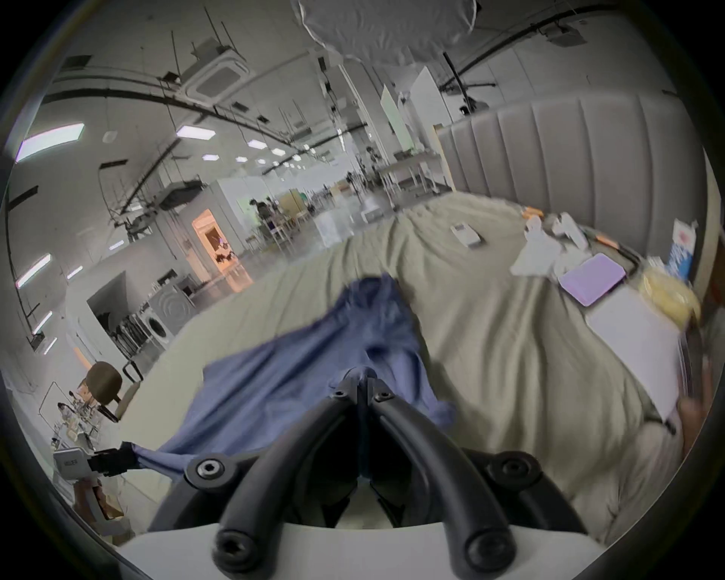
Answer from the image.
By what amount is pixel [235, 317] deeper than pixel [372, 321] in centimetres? It's 38.2 centimeters deeper.
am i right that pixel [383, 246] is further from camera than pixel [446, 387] Yes
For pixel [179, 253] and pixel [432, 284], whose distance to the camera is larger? Probably pixel [179, 253].
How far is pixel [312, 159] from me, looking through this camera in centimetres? About 637.8 centimeters from the camera.
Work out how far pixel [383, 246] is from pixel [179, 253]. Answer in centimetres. Around 814.4 centimeters.
